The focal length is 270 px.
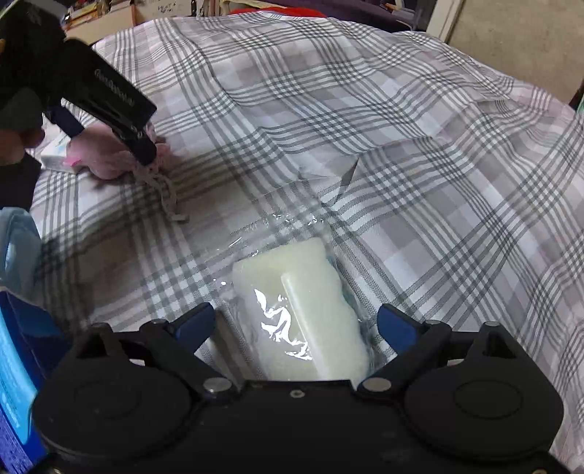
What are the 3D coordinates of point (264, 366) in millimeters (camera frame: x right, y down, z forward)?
(-16, 59, 118)

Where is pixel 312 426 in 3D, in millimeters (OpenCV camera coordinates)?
(3, 36, 44)

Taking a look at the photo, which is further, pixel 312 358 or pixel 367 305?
pixel 367 305

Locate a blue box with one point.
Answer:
(15,365)

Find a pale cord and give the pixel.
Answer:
(166, 193)

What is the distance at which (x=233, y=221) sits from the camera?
182mm

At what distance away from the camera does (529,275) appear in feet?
0.68

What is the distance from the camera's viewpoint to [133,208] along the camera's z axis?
18.5 cm

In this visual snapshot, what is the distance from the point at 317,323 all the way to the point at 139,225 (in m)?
0.15

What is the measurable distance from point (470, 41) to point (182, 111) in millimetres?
636

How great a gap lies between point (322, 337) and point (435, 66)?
0.38m

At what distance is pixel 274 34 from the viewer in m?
0.31

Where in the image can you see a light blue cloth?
(18, 248)

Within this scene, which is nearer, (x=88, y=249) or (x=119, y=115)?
(x=119, y=115)

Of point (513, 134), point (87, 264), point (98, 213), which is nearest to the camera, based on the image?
point (87, 264)

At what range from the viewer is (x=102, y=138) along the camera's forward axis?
0.559 ft

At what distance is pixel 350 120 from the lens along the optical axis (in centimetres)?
26.5

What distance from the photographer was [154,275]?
157 mm

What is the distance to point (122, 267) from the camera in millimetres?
158

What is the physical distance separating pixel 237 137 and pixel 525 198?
0.31 metres
